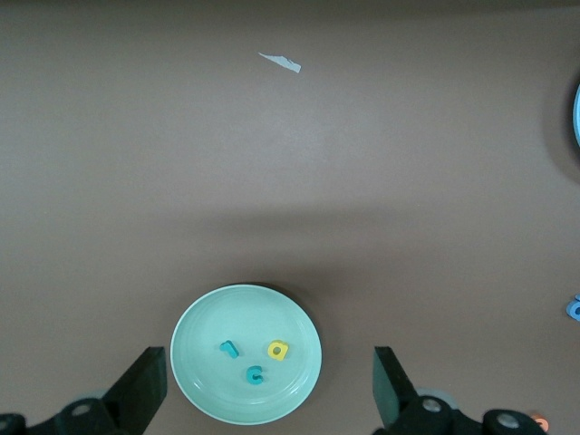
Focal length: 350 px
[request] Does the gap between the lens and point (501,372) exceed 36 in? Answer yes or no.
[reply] No.
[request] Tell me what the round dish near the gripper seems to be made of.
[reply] It seems to be made of smooth plastic.
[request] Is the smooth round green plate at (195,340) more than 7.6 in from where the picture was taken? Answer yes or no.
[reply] Yes.
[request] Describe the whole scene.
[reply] A pale turquoise plate holding three small colourful pieces, two blue-teal and one yellow, sits on a plain grey-brown surface between two dark gripper fingers. A small pale scrap lies farther away near the top. Parts of a few other objects, including blue ones, show at the right edge, and an orange one peeks out by the right finger.
